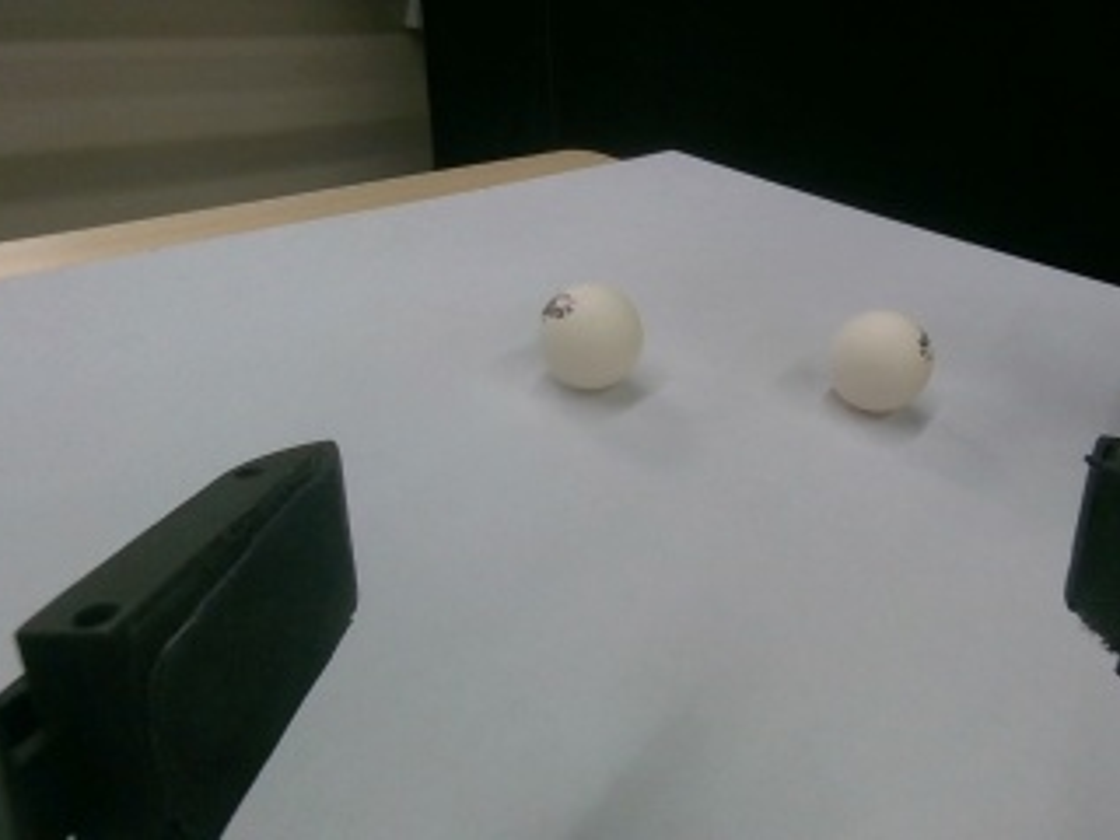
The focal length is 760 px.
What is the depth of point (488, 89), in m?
1.30
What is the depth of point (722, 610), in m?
0.21
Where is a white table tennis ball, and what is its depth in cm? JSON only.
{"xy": [589, 316], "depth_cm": 27.2}
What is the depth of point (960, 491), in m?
0.27
